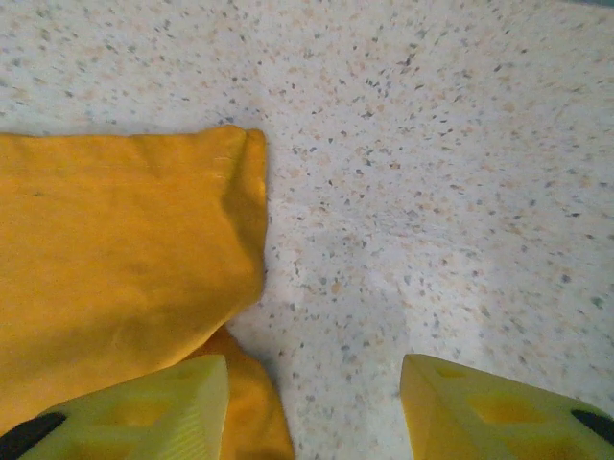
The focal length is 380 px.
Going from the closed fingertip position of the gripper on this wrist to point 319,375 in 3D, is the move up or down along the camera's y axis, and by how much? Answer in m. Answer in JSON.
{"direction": "down", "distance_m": 0.021}

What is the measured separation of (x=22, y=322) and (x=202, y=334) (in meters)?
0.078

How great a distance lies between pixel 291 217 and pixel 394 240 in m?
0.042

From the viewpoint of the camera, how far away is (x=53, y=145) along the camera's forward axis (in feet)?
0.505

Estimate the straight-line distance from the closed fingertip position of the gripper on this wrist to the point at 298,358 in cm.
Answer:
5.7

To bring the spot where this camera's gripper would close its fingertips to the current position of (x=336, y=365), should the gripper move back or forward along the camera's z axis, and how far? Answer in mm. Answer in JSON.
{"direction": "forward", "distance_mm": 54}

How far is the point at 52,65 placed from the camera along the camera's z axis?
16.1cm

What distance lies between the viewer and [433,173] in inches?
5.88

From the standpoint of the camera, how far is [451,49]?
152 mm

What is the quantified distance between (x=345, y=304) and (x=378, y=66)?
3.84 inches

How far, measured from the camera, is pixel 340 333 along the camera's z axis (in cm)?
14.8

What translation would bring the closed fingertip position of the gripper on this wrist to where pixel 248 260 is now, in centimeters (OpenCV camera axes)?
(-2.5, -2.4, 5.3)

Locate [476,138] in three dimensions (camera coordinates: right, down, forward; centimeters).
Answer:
(6.7, -3.8, 14.9)

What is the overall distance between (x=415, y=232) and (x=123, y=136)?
0.126 m

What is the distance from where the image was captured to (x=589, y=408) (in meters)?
0.064

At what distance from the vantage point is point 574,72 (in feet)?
0.487

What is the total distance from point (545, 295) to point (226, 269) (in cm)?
12.4

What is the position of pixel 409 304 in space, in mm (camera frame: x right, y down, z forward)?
(39, 28, 147)

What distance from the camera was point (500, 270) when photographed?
0.477 feet

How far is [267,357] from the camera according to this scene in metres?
0.149

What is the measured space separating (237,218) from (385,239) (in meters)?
0.059

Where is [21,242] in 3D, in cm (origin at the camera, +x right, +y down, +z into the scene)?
(-11.9, 0.4, 15.4)
